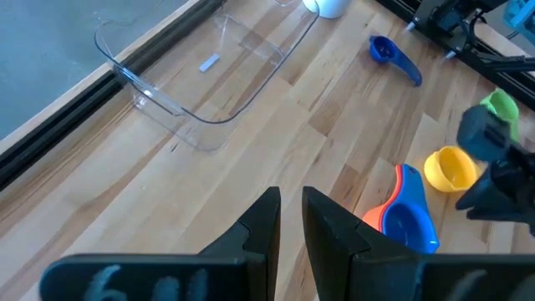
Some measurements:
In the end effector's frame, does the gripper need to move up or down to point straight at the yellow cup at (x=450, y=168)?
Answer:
down
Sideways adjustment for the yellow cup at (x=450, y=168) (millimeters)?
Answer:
288 millimeters right
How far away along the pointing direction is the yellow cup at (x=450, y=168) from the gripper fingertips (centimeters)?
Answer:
31.3 centimeters
